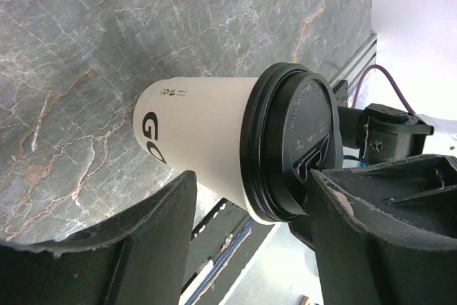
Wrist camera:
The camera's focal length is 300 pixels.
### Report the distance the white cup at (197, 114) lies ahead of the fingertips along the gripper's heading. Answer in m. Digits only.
0.034

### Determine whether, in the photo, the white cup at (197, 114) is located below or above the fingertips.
above

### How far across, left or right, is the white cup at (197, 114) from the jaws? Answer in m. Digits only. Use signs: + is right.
-0.029

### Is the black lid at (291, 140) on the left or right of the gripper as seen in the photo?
right

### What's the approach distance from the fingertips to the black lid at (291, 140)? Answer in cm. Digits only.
1.1

